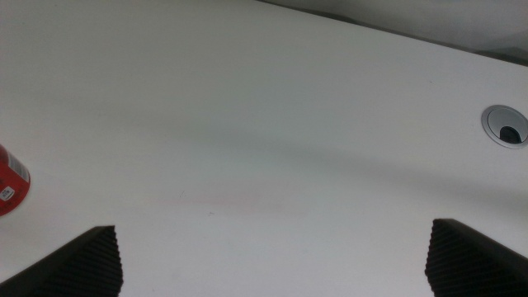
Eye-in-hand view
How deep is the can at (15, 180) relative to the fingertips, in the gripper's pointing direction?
188 mm
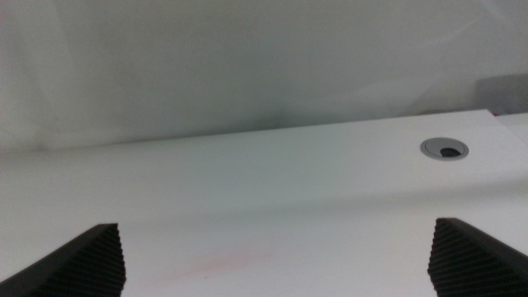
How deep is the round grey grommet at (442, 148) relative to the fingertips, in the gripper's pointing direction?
351 mm
